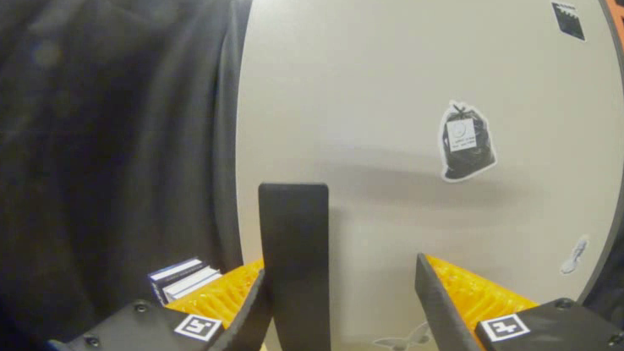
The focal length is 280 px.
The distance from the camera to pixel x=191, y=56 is 693 mm.
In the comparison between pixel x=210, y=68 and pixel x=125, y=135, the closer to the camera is pixel x=125, y=135.
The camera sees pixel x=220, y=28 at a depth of 744 mm.
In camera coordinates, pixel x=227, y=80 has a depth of 769 mm.
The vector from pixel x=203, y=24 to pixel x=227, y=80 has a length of 229 mm.
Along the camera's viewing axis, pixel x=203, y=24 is 692 mm out.
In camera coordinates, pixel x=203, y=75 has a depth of 741 mm.
